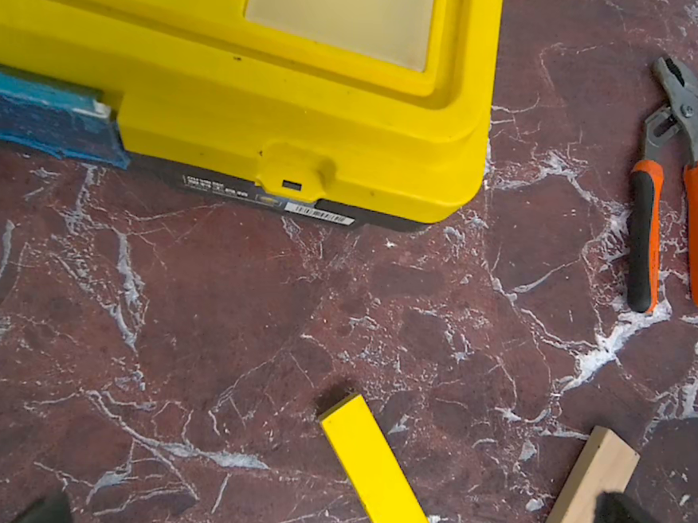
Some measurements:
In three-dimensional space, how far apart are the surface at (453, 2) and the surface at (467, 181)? Measured in 3D, the distance from the surface at (453, 2) to the surface at (467, 181) is 0.066 m.
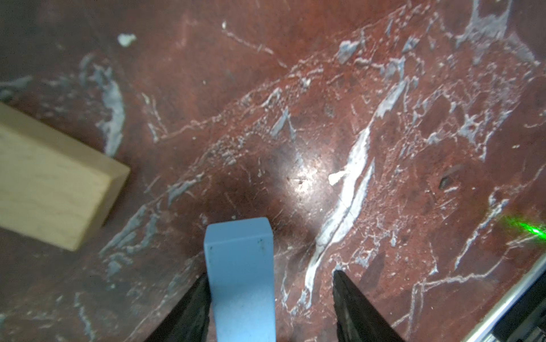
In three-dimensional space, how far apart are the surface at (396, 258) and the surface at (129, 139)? Measured in 3D, the distance from the surface at (396, 258) to the surface at (129, 139) is 0.158 m.
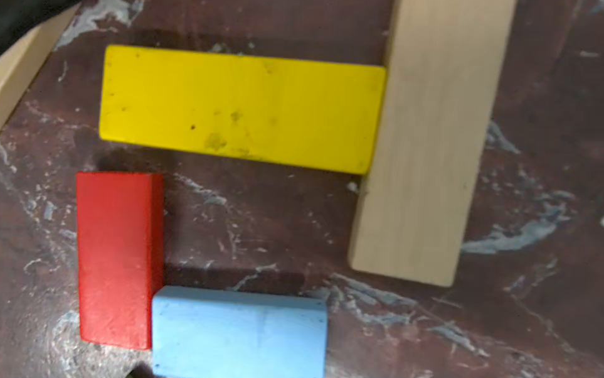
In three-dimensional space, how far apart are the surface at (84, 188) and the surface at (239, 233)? Measured in 3D, the distance from the surface at (84, 188) to the surface at (239, 233) is 0.058 m.
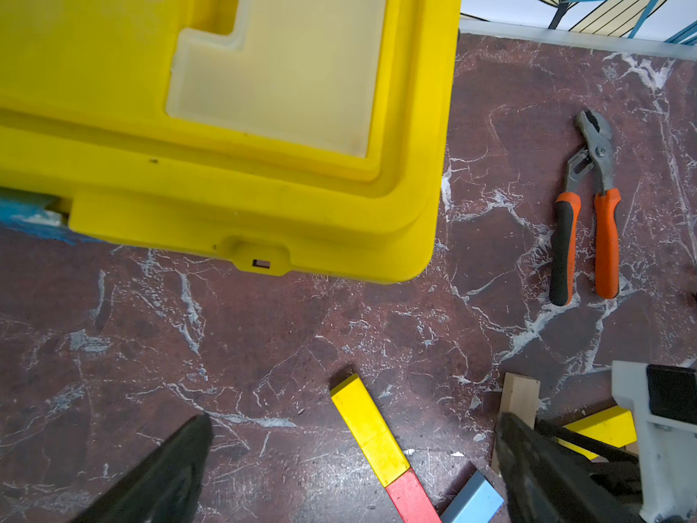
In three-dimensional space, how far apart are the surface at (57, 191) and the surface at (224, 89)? Measured in 3D, the distance from the surface at (57, 191) to the surface at (224, 89) is 0.070 m.
